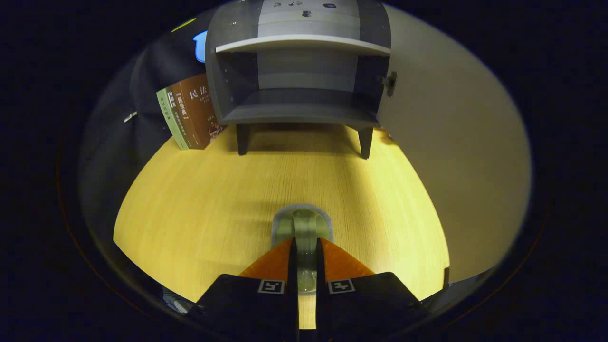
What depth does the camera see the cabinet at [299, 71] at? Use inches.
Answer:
16.2 in.
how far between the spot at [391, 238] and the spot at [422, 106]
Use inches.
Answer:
9.9 in.
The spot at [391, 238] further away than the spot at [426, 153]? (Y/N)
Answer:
Y.
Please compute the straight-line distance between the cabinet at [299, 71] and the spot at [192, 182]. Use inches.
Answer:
20.0 in.
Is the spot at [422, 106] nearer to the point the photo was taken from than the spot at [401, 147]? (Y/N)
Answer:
Y.
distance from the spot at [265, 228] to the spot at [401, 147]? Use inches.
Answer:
10.6 in.
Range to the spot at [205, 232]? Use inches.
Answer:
9.1 in.
